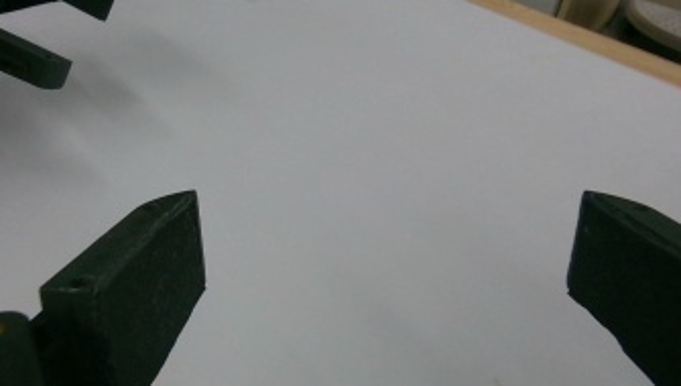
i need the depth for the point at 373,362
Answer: 204mm
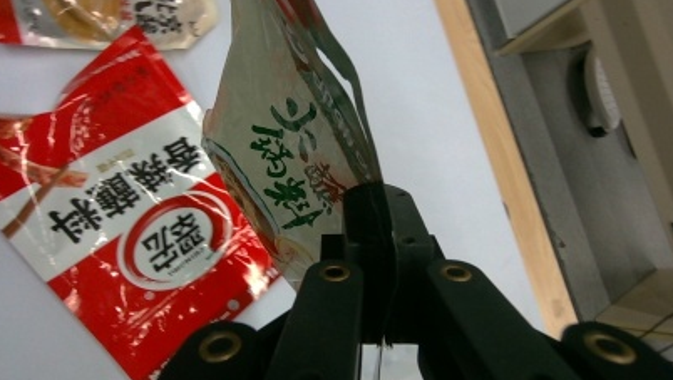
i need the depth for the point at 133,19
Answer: 290mm
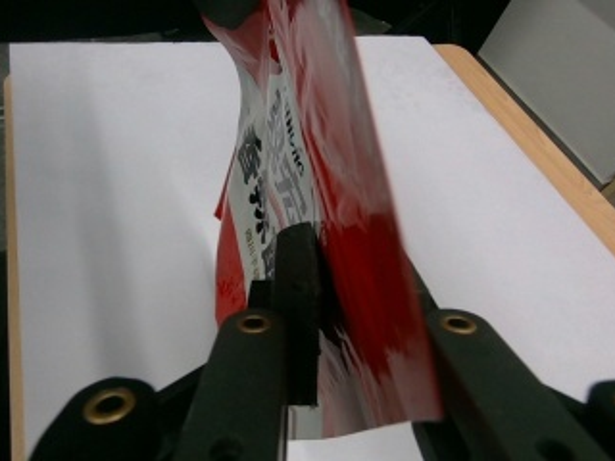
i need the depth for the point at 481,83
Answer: 571mm
